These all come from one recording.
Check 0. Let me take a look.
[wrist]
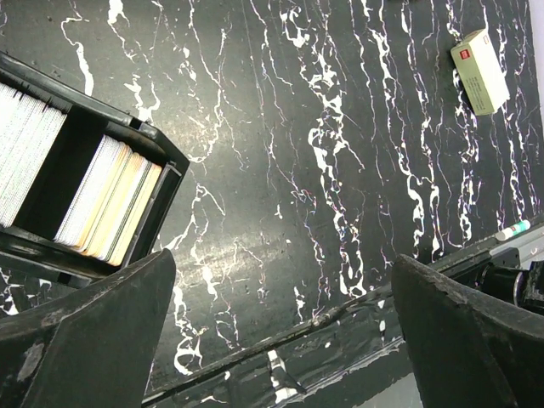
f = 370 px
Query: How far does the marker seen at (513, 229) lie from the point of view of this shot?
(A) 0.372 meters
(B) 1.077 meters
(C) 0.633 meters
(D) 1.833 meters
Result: C
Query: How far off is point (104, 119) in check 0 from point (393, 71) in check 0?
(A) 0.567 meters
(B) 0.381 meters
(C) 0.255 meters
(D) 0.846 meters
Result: B
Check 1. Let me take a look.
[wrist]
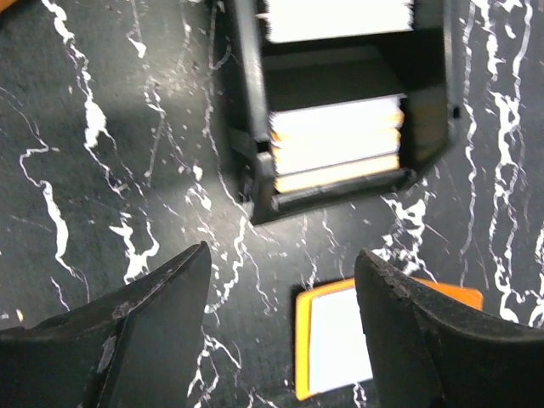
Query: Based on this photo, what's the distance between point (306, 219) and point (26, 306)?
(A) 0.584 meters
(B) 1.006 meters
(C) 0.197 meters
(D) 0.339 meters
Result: C
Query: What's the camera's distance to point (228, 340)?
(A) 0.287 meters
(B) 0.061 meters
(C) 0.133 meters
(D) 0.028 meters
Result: A
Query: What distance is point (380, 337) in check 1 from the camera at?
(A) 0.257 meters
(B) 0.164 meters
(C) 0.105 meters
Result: C
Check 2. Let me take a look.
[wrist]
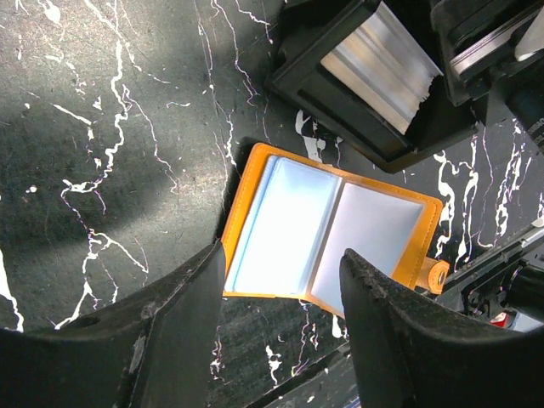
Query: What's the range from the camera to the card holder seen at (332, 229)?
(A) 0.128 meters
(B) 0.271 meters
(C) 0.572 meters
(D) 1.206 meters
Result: B
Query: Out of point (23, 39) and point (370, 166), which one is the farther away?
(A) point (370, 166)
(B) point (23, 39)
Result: A
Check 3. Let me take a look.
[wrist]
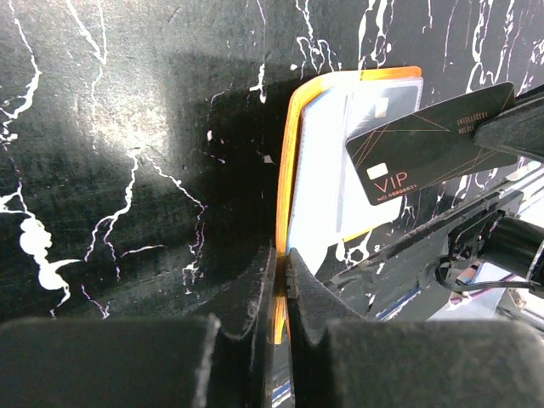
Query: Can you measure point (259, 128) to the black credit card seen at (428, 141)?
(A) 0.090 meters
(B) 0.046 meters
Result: A
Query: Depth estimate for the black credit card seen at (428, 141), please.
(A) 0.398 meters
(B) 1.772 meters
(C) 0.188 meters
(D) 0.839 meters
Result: C
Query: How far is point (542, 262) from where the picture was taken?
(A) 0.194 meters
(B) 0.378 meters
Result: B
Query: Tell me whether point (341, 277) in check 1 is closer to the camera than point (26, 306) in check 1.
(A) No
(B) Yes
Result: A
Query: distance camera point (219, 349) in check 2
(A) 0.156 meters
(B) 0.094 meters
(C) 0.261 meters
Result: C
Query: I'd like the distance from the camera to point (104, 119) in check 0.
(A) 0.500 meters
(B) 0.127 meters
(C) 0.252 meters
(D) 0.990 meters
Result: C
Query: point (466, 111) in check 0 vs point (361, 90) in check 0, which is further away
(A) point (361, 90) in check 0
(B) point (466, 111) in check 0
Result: B
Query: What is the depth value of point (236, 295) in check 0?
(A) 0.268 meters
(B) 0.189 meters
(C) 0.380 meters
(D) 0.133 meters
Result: C
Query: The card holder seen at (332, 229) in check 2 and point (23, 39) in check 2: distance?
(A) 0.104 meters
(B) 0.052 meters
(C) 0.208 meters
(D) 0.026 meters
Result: C
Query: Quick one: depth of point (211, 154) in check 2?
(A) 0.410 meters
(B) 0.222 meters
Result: B
